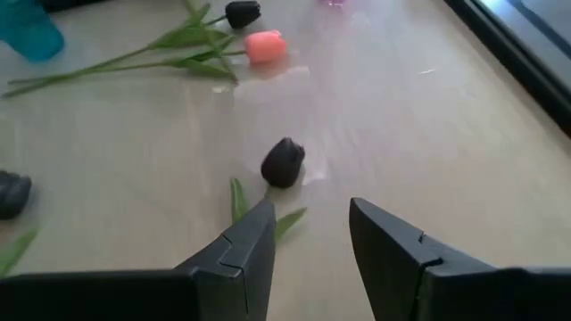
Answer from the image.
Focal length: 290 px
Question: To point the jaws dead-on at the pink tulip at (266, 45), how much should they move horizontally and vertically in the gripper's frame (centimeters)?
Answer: left by 4.0, up by 6.2

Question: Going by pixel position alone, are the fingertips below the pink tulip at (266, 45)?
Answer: yes

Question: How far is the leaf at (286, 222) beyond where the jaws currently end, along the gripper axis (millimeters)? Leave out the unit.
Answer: 126

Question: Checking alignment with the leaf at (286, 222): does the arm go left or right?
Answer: left

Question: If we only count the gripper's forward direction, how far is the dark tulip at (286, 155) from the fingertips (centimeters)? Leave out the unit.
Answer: 14.9

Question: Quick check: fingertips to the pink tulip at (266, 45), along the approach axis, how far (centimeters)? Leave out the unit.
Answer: 26.7

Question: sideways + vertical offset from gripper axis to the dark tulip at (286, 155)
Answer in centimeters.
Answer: left by 1.5, down by 3.2

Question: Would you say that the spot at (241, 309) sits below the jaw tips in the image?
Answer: yes

